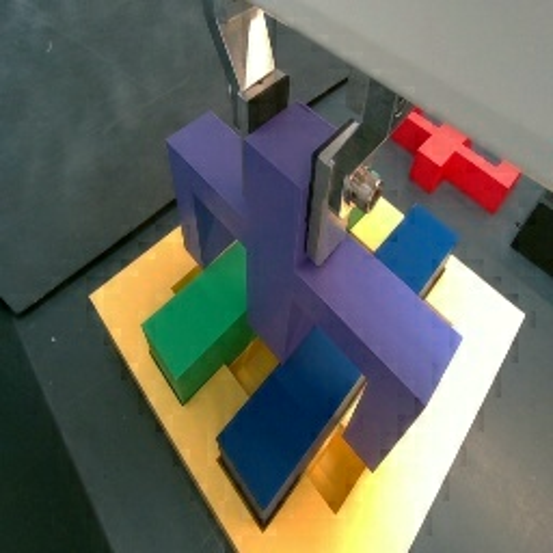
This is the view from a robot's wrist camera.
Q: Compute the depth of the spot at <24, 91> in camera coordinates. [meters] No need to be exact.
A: 0.29
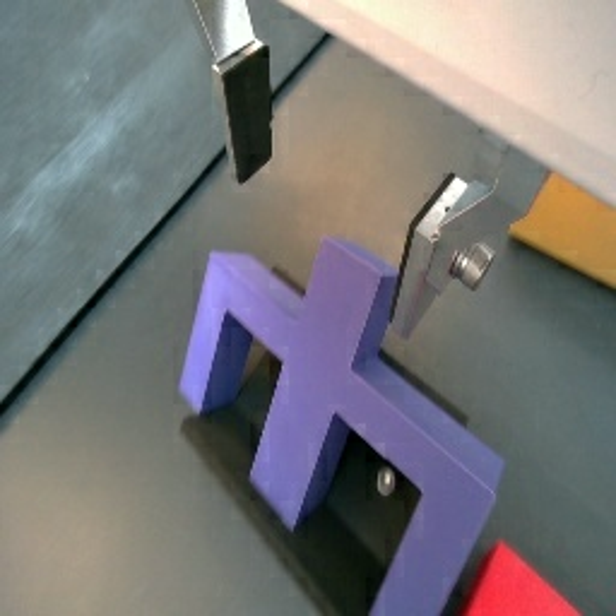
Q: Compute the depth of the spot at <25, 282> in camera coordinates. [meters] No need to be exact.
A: 0.28
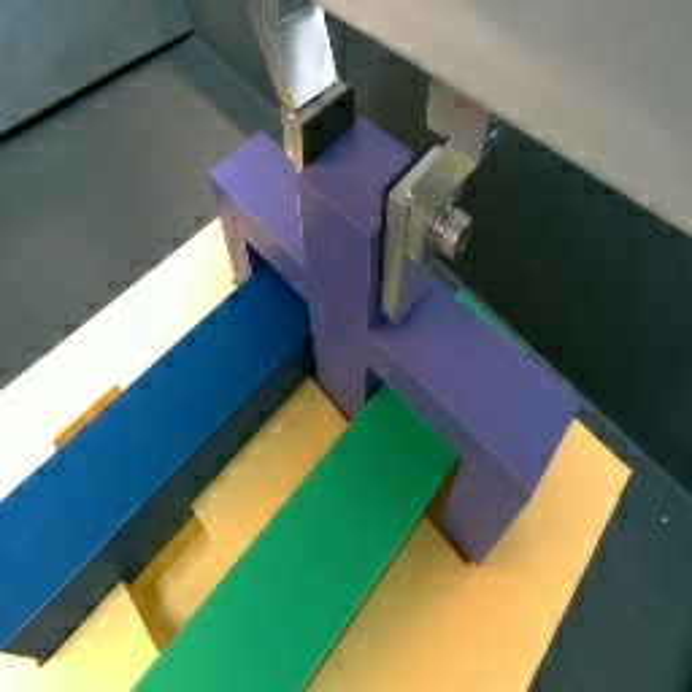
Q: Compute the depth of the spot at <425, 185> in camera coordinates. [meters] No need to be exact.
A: 0.11
